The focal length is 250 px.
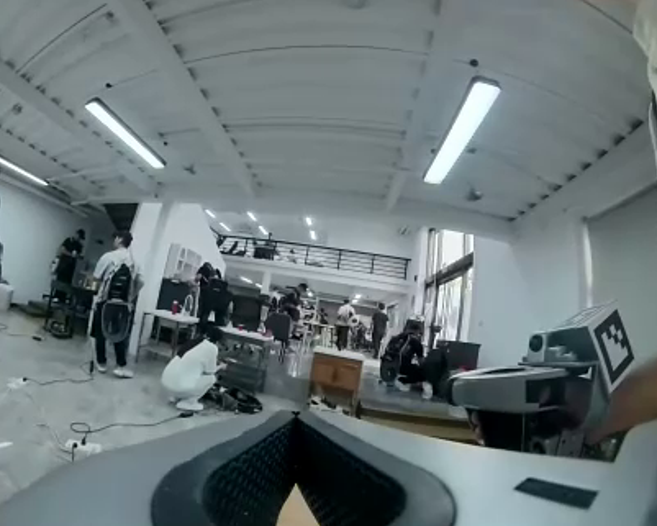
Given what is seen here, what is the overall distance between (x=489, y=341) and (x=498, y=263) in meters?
1.473

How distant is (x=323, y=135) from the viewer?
2625 millimetres

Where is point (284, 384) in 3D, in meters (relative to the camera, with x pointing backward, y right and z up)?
(-3.392, -0.647, -1.833)

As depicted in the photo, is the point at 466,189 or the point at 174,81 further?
the point at 466,189

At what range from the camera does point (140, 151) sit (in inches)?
94.10

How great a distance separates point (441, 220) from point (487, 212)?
801 mm

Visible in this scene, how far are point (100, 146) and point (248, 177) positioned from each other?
2.420m

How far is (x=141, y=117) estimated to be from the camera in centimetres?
229.2

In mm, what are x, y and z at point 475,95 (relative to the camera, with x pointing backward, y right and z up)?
(-1386, 1001, 1128)

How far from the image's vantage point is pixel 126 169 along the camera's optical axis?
3239mm

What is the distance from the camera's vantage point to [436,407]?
10.271ft

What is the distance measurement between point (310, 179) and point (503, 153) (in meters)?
2.543

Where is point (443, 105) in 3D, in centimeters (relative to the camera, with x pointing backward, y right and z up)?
(-195.3, 104.3, 141.6)

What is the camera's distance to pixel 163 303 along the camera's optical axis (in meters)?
3.836

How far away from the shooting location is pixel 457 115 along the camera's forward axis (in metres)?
1.607

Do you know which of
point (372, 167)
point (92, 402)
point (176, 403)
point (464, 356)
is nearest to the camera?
point (92, 402)

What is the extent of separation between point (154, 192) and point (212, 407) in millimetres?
4078

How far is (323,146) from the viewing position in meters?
2.829

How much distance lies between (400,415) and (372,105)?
352.0 cm

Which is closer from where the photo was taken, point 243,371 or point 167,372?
point 167,372

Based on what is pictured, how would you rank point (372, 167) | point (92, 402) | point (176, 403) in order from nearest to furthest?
point (92, 402), point (176, 403), point (372, 167)

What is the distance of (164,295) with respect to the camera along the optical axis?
12.842 feet
